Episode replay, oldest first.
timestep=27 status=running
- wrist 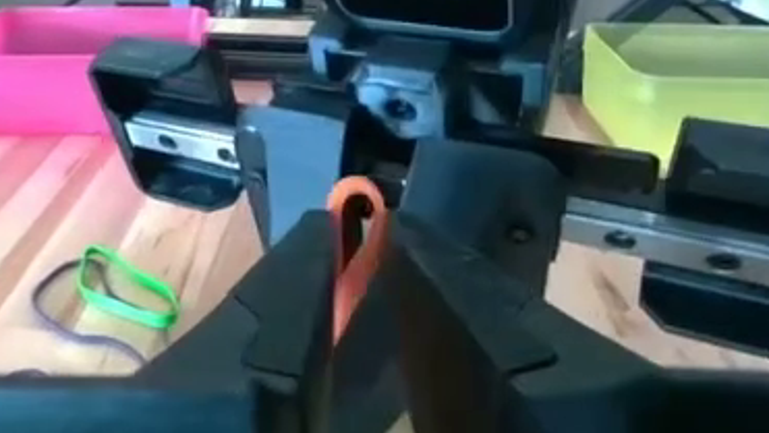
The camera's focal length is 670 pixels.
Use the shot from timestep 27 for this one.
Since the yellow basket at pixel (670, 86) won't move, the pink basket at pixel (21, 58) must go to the right in the image to meet it.
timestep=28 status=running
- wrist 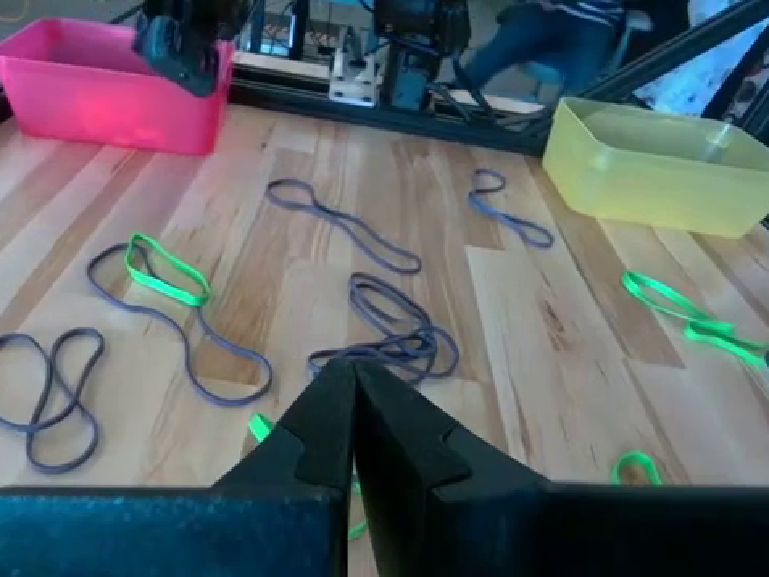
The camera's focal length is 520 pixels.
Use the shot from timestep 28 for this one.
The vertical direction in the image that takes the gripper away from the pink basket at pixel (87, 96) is down.
